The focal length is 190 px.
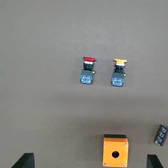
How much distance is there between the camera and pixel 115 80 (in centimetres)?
56.0

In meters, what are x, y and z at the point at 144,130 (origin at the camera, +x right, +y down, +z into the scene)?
(0.193, 0.150, 0.593)

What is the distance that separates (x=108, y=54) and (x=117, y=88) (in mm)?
108

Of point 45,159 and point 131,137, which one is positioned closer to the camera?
point 131,137

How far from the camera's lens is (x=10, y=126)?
0.641 m

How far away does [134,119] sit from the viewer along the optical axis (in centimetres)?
59.3

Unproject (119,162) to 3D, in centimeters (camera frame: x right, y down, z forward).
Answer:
(10.4, 23.3, 54.9)

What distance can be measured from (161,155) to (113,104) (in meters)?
0.234

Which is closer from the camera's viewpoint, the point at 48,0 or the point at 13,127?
the point at 48,0

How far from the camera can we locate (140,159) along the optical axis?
0.604m

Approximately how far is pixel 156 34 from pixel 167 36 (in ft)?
0.110

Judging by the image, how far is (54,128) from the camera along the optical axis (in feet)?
2.051

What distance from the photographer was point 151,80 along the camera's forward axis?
1.881 feet

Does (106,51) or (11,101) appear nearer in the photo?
(106,51)

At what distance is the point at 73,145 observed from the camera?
2.049ft

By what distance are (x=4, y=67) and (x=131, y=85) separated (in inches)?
15.65

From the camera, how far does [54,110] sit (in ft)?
2.031
